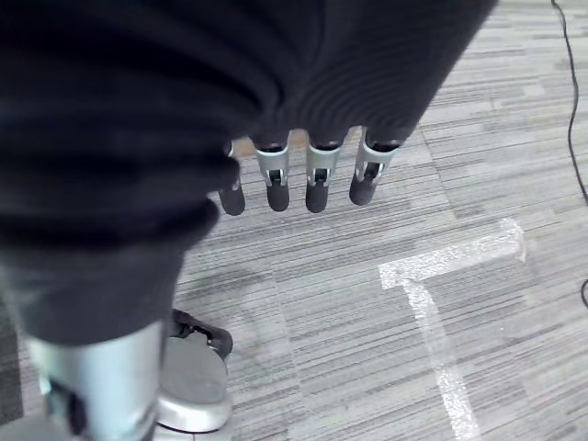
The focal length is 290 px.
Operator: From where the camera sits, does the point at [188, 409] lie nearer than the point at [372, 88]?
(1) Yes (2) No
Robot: 2
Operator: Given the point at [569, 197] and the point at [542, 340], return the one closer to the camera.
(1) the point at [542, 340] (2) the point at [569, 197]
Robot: 1
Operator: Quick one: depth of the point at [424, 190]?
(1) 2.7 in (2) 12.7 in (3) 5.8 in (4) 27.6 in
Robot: 4
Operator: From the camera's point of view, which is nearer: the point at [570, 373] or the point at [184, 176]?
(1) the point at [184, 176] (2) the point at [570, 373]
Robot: 1
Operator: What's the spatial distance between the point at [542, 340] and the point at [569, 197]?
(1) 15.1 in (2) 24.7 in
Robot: 1
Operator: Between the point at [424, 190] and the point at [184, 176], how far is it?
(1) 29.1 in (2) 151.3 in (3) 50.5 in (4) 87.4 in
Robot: 1
